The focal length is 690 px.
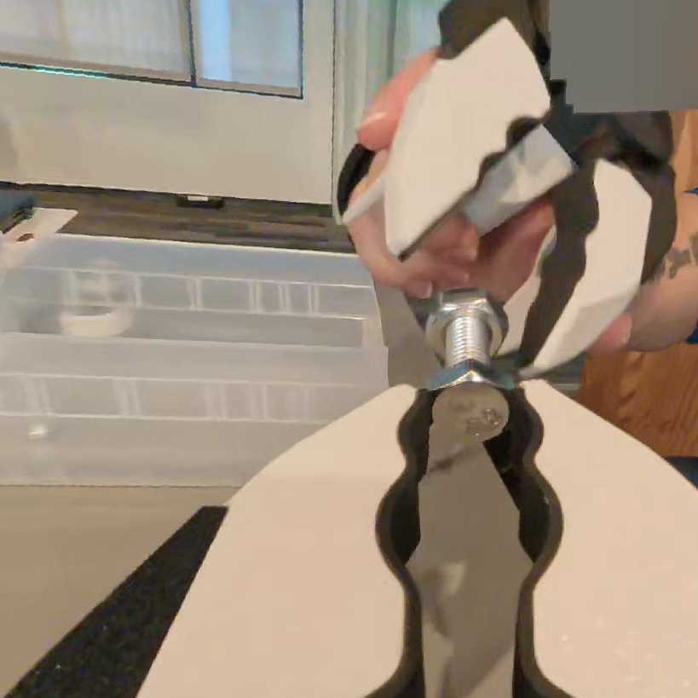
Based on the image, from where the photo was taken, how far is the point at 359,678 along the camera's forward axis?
67 millimetres

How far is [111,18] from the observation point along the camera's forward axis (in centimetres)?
507.3

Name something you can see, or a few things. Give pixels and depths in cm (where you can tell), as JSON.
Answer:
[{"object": "clear plastic bin", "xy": [102, 360]}, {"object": "silver bolt", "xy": [463, 337], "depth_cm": 14.6}]

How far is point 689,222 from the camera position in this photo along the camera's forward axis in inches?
18.07

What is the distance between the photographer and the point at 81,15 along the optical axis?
5069mm

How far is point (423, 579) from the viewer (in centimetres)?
36.1

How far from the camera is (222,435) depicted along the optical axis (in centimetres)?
42.6

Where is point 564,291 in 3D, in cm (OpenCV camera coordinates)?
(5.8, -1.3, 17.6)

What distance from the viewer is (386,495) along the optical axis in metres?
0.10

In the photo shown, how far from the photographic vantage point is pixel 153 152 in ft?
17.34
